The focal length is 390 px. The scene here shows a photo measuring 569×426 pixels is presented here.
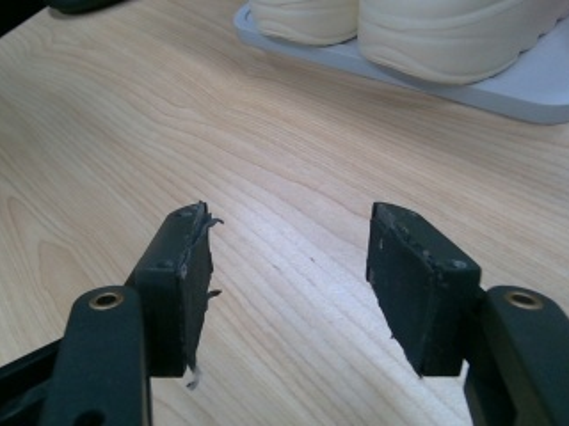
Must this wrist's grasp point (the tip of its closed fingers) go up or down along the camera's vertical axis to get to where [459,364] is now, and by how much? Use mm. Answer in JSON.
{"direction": "down", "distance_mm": 24}

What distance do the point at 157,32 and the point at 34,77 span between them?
0.409 ft

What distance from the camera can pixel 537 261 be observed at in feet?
0.539

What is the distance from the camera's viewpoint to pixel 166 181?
0.767ft

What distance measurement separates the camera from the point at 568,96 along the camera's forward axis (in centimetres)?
19.1

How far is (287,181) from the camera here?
0.214 meters

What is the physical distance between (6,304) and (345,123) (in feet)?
0.725

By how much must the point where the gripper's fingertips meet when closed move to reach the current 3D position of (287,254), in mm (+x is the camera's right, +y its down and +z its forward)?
(0, 14, 76)

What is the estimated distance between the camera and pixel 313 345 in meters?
0.163

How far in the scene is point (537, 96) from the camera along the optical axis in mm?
195

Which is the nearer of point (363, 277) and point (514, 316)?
point (514, 316)

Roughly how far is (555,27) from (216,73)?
0.209m

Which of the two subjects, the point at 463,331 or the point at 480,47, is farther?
the point at 480,47

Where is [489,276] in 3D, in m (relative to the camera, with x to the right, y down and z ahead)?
(0.084, 0.026, 0.165)

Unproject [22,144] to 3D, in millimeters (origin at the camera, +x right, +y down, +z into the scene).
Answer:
(-207, -54, 290)

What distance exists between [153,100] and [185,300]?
0.810ft

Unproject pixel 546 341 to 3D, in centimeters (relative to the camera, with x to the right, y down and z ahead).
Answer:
(3.9, 1.9, 6.0)

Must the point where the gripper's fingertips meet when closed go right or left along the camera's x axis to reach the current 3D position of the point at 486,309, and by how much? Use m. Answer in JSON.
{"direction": "right", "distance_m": 0.034}

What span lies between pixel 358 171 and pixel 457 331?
14.0 centimetres

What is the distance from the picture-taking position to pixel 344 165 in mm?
212

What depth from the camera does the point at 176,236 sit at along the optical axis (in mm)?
82

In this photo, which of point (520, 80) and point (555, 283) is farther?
point (520, 80)

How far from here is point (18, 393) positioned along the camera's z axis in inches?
2.37

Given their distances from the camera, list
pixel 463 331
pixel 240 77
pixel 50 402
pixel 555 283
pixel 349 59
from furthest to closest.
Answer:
pixel 240 77 > pixel 349 59 > pixel 555 283 > pixel 463 331 > pixel 50 402

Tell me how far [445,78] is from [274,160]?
0.322 feet

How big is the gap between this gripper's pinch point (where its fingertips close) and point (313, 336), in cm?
7.1

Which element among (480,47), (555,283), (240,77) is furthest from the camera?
(240,77)
